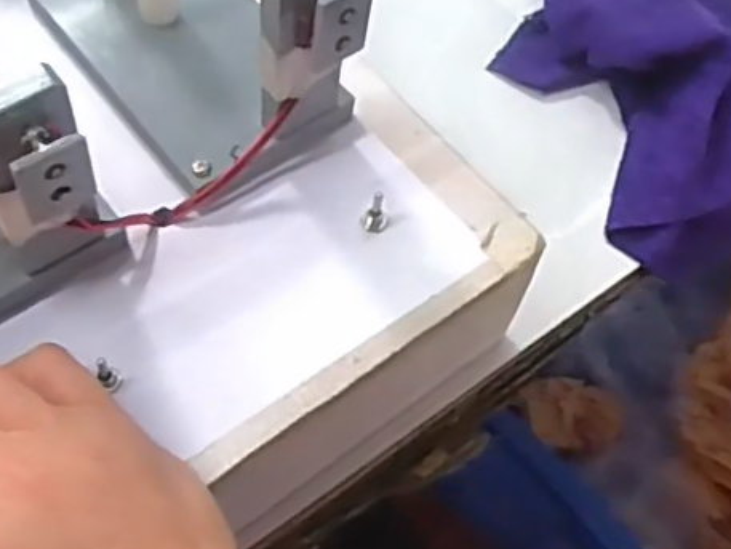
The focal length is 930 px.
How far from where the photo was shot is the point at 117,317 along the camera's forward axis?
290mm

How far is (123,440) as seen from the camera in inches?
9.67

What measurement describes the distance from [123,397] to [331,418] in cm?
6.8

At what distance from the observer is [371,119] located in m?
0.341

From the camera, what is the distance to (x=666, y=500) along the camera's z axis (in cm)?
87.1

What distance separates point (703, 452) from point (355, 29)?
696mm

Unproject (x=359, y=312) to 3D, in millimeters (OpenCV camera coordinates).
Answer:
(-2, 12, 300)

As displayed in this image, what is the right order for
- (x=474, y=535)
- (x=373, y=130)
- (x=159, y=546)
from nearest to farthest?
1. (x=159, y=546)
2. (x=373, y=130)
3. (x=474, y=535)

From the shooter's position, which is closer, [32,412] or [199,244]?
[32,412]

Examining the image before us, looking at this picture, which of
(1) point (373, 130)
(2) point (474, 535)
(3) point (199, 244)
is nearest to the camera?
(3) point (199, 244)

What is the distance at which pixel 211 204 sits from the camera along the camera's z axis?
314 mm

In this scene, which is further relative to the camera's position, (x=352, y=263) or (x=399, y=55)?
(x=399, y=55)

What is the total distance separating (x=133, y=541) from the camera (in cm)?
22.3

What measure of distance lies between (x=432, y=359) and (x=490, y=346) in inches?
1.77

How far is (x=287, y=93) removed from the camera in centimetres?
30.2

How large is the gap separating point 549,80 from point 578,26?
0.101 feet

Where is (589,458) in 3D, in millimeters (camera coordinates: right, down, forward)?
(204, 168, 866)

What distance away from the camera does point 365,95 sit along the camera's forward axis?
1.139 feet

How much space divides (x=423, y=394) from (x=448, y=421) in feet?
0.109

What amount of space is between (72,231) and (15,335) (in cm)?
3.6

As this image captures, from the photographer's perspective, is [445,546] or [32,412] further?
[445,546]

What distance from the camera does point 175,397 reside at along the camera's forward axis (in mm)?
278

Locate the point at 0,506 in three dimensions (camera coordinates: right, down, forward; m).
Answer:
(-0.084, 0.054, 0.213)
